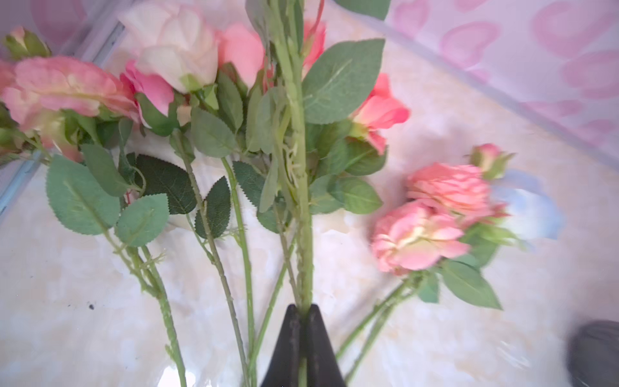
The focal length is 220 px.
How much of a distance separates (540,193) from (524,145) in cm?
11.6

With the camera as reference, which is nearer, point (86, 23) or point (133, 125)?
point (133, 125)

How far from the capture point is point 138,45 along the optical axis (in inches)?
5.92

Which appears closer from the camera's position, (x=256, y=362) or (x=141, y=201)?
(x=141, y=201)

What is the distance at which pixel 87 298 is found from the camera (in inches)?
7.29

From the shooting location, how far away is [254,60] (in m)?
0.190

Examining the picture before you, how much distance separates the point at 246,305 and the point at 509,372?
293mm

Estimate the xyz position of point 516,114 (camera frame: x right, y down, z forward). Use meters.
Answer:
(0.281, -0.097, 0.282)

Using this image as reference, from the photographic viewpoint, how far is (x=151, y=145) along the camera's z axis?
207mm

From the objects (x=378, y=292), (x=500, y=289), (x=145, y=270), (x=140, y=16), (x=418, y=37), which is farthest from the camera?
(x=418, y=37)

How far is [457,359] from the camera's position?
0.750 feet

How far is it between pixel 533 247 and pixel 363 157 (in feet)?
0.792

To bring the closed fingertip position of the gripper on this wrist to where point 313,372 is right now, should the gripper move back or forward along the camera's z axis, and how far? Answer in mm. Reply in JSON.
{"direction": "back", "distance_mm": 33}

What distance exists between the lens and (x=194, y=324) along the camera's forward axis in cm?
19.4

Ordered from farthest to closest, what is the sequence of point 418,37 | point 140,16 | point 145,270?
point 418,37 > point 145,270 > point 140,16

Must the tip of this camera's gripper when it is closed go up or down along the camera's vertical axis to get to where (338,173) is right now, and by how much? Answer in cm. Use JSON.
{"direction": "up", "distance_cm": 6.8}

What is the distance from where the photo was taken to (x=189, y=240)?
202 millimetres

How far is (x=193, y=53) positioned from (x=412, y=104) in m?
0.233

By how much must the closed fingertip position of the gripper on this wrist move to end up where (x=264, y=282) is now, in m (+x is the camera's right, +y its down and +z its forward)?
(-0.035, 0.028, 0.114)

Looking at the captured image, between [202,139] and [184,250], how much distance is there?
9.6 centimetres

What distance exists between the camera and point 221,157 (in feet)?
0.651

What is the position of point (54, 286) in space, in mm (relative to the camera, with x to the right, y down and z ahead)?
(-209, 74, 182)

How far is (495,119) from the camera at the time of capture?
0.900 ft

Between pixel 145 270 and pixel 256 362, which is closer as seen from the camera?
pixel 145 270

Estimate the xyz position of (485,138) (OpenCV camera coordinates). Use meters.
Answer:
(0.229, -0.064, 0.268)

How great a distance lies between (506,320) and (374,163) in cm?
22.7

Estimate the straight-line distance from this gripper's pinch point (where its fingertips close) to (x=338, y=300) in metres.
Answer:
0.137
